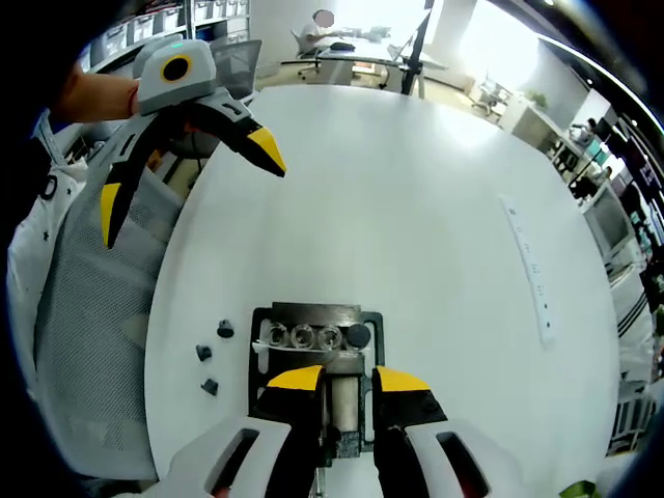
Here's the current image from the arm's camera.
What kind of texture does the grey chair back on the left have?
Fine mesh
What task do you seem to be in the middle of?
Handling small vials and their dark stoppers at a rack
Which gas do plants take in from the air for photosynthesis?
Carbon dioxide
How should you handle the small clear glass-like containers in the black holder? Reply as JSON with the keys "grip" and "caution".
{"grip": "light, even pressure on the sides", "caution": "keep them upright and avoid squeezing hard, as they may crack"}
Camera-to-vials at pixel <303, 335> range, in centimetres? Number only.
17.1
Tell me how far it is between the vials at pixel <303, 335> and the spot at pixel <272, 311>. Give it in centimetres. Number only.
3.4
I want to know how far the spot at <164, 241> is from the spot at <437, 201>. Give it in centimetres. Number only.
43.1
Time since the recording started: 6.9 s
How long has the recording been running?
6.9 s
